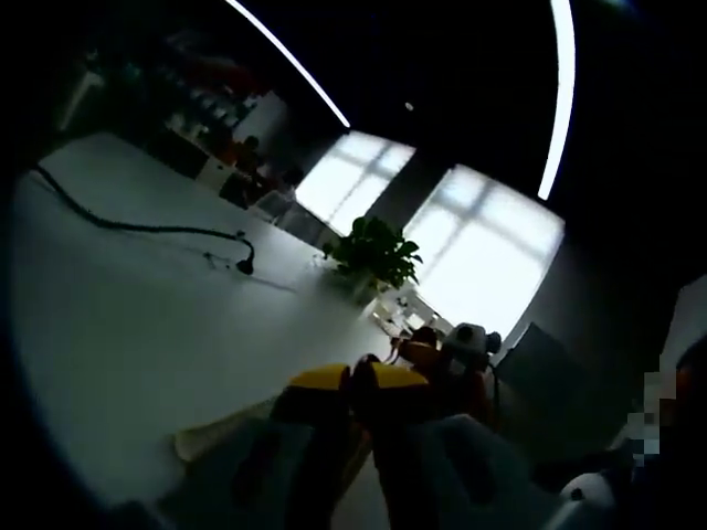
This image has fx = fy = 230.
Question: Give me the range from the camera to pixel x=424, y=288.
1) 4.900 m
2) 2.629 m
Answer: 2

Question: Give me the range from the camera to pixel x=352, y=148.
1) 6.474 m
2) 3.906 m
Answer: 2

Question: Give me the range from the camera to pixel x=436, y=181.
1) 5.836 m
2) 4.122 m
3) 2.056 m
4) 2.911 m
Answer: 4

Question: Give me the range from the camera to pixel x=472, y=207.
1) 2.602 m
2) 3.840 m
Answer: 1

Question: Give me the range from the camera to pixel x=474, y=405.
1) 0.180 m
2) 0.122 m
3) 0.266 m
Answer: 3

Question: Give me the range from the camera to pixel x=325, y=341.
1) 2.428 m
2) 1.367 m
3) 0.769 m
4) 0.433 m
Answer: 4

